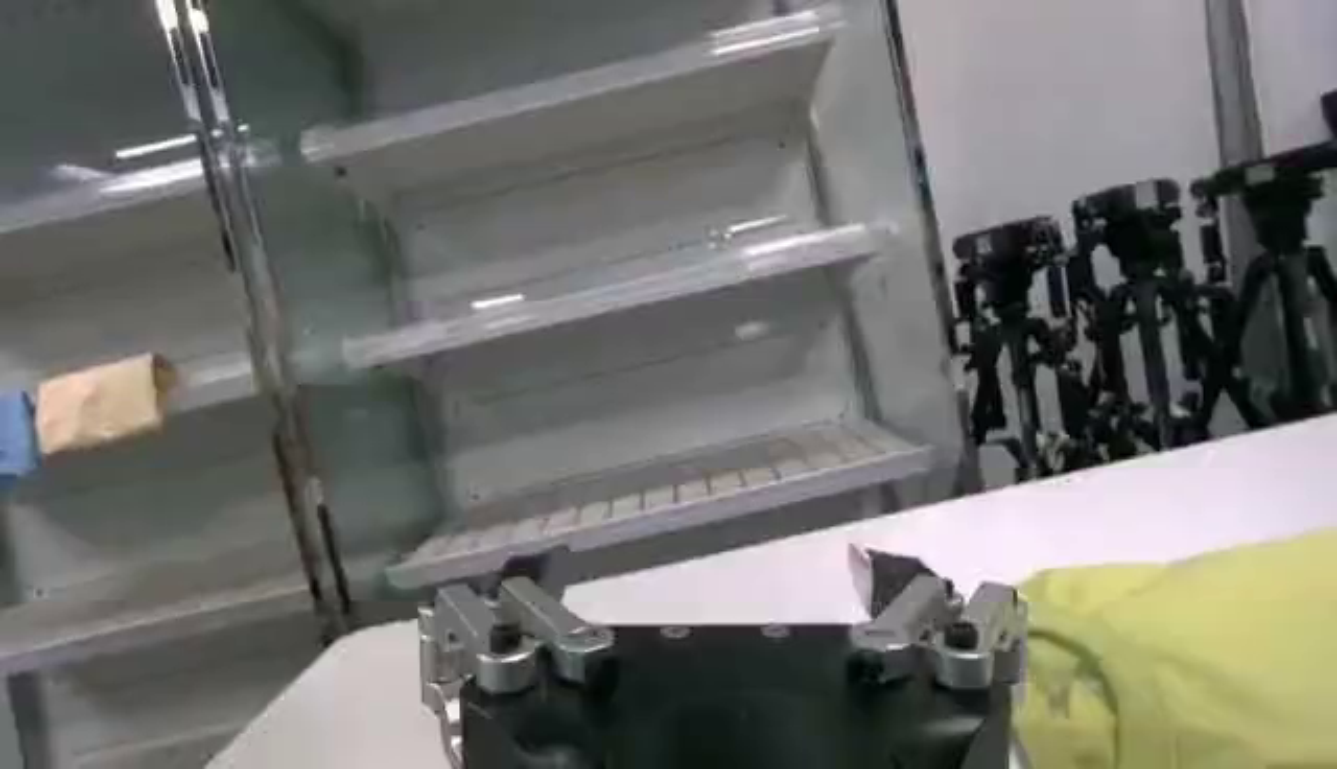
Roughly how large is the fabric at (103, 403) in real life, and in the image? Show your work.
Physical size ~ 21.6 cm
Edges: (38, 420), (168, 388)
Size in pixels = sqrt((168 - 38)**2 + (420 - 388)**2) = 134 px
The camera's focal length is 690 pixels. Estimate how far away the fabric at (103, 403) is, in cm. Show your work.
Distance = focal length * physical size / size in pixels = 690 * 21.6 / 134 = 111.2 cm
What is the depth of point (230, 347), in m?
1.430
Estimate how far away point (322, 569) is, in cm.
99.9
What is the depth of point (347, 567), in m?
1.028
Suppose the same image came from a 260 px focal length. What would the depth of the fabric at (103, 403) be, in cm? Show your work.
Distance = focal length * physical size / size in pixels = 260 * 21.6 / 134 = 41.9 cm
